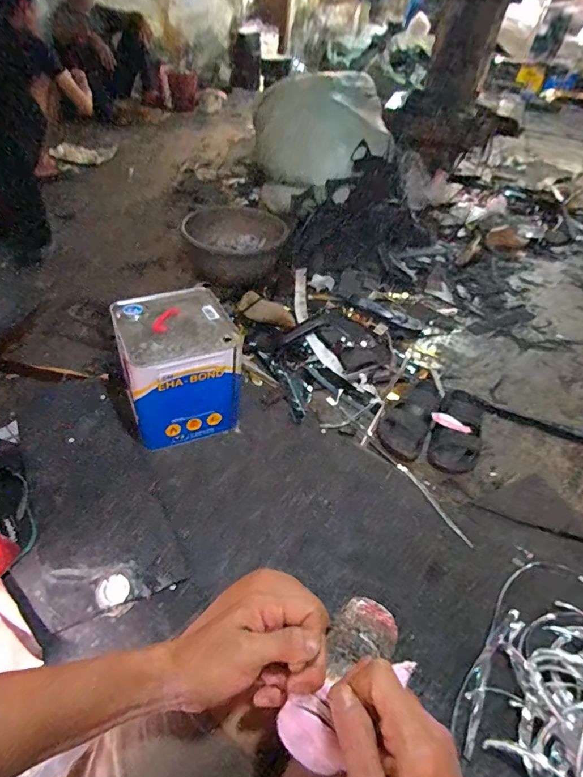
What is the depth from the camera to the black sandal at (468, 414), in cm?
105.2
